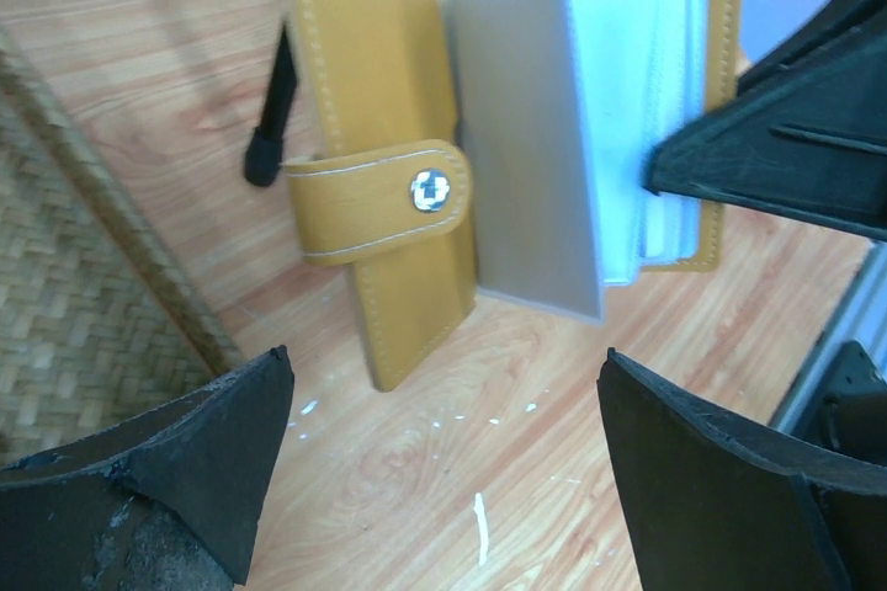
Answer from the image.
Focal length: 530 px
- Is the target, the closing strap at (381,200), left or right of where the fingers are?
[a] left
[b] right
- a
- How far is it, along the gripper's heading, from the fingertips to the woven tray at (73,335)?
[a] 0.041 meters
[b] 0.070 meters
- a
- hmm, the woven tray at (73,335)... left of my hand or right?
[a] right
[b] left
- b
- The closing strap at (381,200) — how far ahead of the fingertips along the approach axis?
- 0.009 meters
